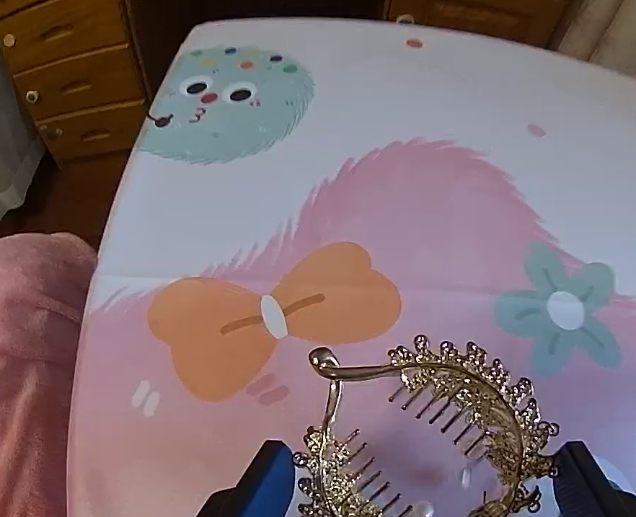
From this vantage point, how far off is the gold tiara comb located at (x=427, y=470) in cm? Leave out the unit.
=> 15.7
What depth would a depth sensor at the camera report for the cartoon tablecloth located at (x=347, y=192) in cm? Leave out the unit.
=> 22.6
What's the range from the camera to point (x=501, y=500) in cm? Leave out the unit.
=> 9.9
How far is point (x=532, y=205) from where the picture was taken in cm? Leave out the unit.
=> 22.4
